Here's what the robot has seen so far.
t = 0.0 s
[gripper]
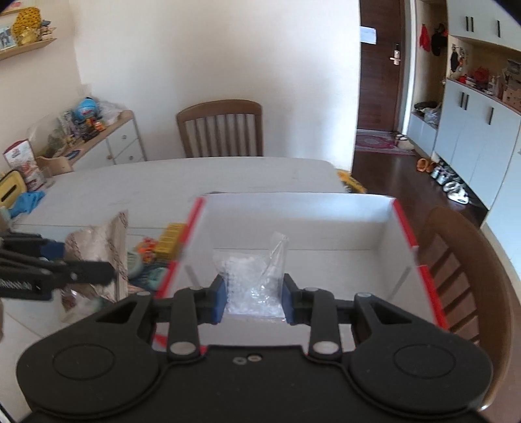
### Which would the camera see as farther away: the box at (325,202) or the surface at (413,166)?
the surface at (413,166)

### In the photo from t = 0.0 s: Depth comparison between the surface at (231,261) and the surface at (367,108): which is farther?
the surface at (367,108)

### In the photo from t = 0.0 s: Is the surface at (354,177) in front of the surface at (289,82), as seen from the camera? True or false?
false

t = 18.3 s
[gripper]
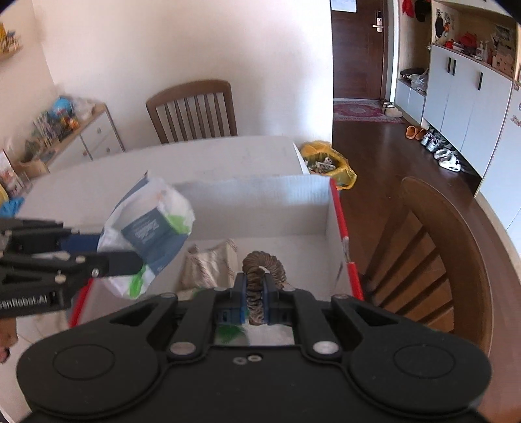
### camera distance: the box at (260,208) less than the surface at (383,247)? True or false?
true

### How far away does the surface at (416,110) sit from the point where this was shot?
1877 mm

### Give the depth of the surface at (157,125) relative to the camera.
1111 mm

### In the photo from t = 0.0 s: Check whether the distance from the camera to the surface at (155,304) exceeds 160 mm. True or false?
false

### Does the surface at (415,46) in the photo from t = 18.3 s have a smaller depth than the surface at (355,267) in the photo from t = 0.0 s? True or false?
false

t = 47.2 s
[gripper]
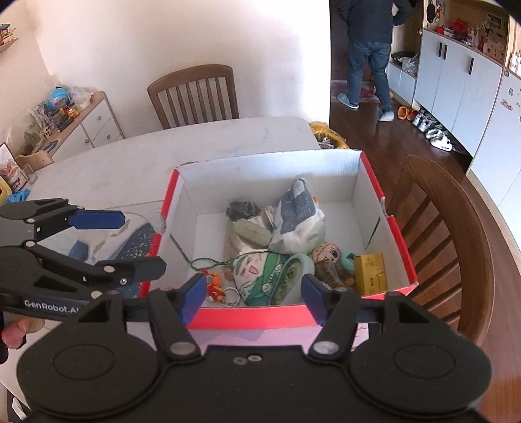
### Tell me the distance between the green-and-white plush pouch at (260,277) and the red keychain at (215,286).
77 mm

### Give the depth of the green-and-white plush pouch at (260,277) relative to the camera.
284 mm

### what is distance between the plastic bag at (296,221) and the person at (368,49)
1947 mm

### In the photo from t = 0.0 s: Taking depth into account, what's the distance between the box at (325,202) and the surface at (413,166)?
2323 mm

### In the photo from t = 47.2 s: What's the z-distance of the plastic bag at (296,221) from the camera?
295 mm

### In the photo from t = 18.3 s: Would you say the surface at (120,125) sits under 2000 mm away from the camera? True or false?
true

